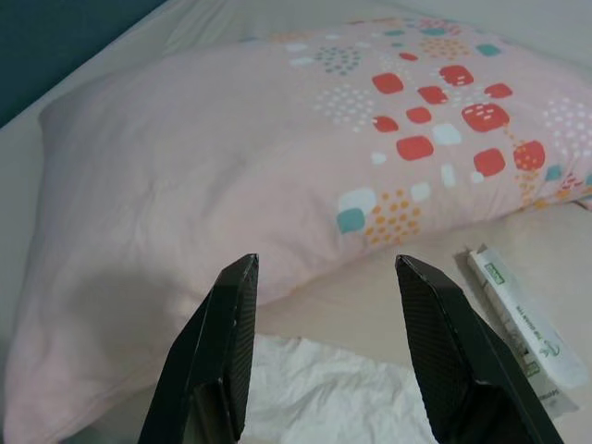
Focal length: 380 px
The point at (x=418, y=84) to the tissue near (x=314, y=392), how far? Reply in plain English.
The point at (x=418, y=84) and the tissue near (x=314, y=392) sit about 10.8 inches from each other.

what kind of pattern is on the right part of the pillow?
it has rounded blotches and clusters of dots in red, orange, teal and white.

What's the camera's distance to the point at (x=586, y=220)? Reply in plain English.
Seen from the camera, the point at (x=586, y=220) lies at a depth of 16.3 inches.

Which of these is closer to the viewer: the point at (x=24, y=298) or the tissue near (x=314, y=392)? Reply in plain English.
Comparing the point at (x=24, y=298) with the tissue near (x=314, y=392), the nearer to the camera is the point at (x=24, y=298).

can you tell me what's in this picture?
two black gripper fingers reach over a pale surface with a patterned pink pillow, a wrinkled white tissue or cloth, and a slim white box-like item with green writing.

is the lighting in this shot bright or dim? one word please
dim

